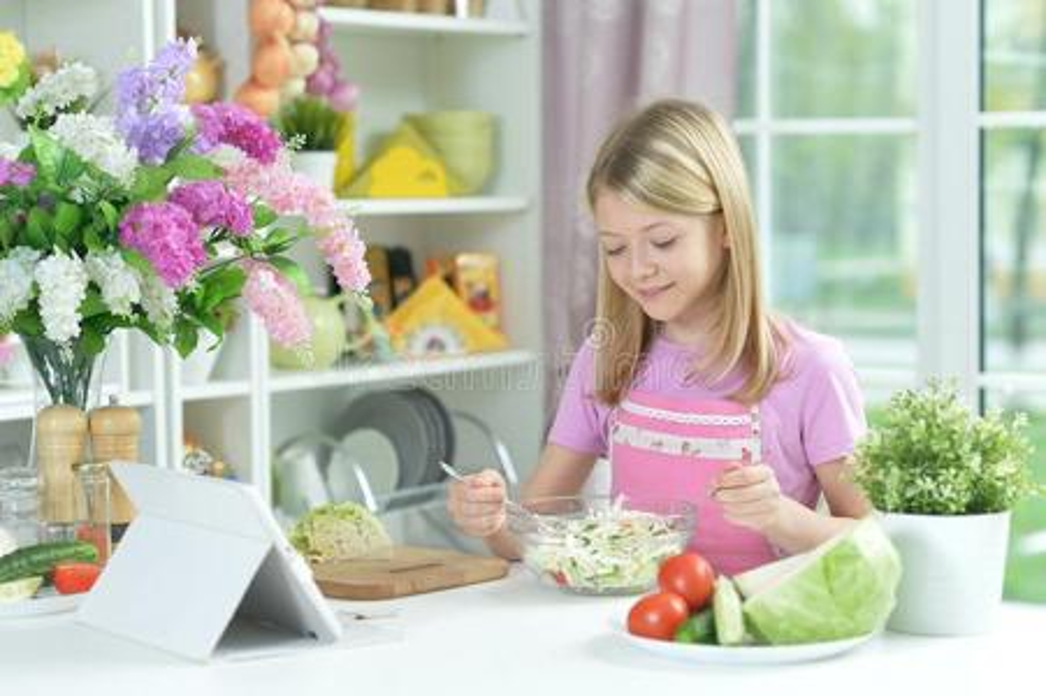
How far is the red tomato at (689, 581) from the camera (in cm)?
199.0
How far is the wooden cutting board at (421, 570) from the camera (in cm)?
237.1
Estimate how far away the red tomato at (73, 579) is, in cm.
228.9
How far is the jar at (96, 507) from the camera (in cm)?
233.2
